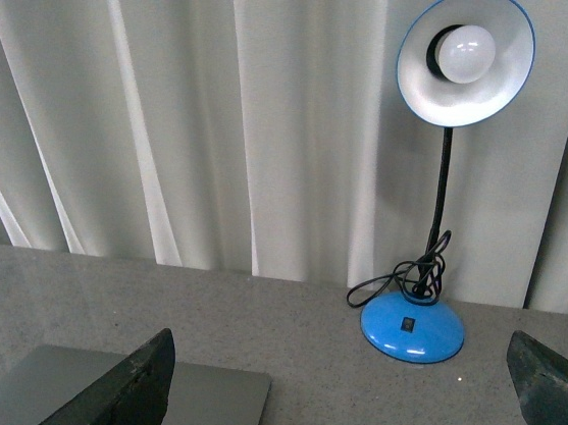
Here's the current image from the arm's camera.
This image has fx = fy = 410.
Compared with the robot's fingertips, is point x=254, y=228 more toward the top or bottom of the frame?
Point x=254, y=228 is nearer the top of the frame than the robot's fingertips.
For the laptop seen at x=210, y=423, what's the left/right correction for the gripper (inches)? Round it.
For the laptop seen at x=210, y=423: 4 inches to the left.
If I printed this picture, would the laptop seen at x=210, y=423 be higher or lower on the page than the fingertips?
The laptop seen at x=210, y=423 is lower in the picture.
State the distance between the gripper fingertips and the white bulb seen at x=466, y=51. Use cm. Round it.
approx 35 centimeters
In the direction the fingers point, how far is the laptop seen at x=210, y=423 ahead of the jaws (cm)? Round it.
20 centimeters ahead.
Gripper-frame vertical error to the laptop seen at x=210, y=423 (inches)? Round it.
For the arm to point straight at the laptop seen at x=210, y=423, its up/down shift in the end effector's frame is 12 inches down.
